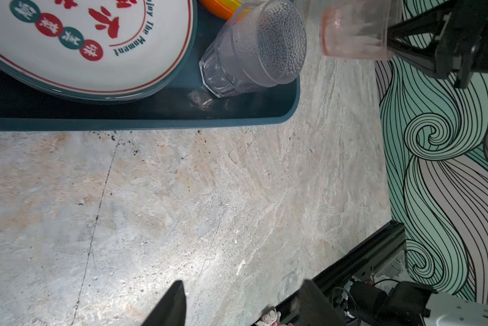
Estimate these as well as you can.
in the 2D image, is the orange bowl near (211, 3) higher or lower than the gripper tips Higher
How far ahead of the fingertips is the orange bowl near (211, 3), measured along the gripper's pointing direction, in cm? About 24.9 centimetres
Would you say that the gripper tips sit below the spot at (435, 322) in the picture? No
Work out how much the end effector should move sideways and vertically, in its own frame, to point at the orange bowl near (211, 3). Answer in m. 0.031 metres left; 0.115 metres up
